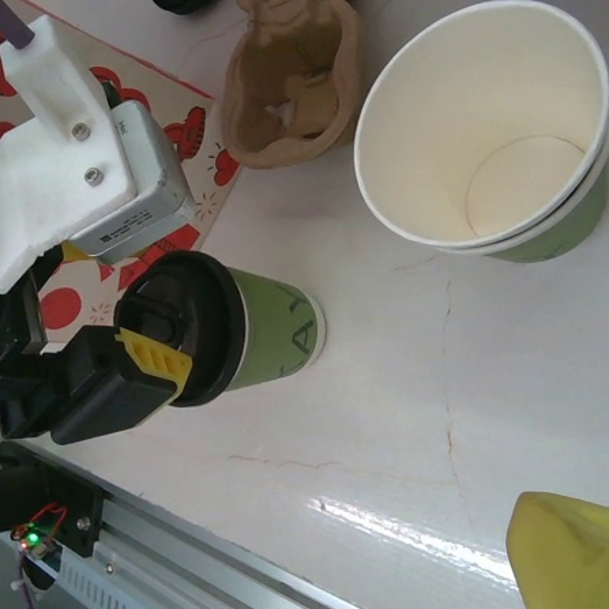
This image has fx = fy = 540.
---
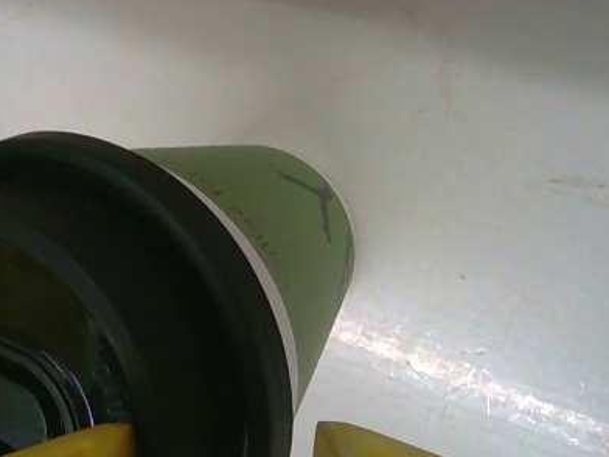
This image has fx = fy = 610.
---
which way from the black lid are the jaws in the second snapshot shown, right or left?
Right.
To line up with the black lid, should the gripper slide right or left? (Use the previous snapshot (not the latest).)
Left.
